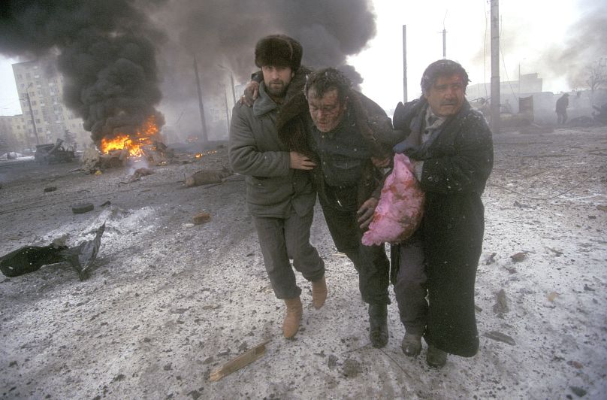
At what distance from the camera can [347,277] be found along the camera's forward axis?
3.06 m

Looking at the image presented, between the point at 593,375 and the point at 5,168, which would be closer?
the point at 593,375

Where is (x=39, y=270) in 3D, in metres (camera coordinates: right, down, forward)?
(-3.22, 0.86, 3.86)

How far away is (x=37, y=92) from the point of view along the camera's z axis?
66.9 meters

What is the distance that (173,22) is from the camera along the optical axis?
30.0 metres

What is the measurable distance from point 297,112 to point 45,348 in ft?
8.56

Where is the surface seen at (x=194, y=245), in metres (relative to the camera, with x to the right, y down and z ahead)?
(-1.51, 0.63, 4.38)

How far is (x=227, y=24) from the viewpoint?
87.4 ft

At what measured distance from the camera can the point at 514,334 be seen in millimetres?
2137

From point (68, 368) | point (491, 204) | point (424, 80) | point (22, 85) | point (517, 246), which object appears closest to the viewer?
point (424, 80)

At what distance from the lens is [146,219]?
571 cm

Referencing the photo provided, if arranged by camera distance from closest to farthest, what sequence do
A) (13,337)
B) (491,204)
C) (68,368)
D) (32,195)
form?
(68,368) → (13,337) → (491,204) → (32,195)

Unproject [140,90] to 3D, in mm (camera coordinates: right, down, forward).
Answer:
(-12272, -8247, 23875)

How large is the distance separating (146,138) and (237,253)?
18.8m

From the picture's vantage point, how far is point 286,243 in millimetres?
2400

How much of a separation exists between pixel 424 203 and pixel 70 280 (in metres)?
3.89

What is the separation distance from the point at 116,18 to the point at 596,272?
31.3m

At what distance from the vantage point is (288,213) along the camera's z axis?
2324 mm

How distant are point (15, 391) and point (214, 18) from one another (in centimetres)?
3060

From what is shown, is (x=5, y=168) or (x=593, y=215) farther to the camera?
(x=5, y=168)

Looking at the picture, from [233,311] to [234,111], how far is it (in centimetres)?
165

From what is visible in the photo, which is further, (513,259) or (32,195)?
(32,195)

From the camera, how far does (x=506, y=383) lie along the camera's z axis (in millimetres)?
1780
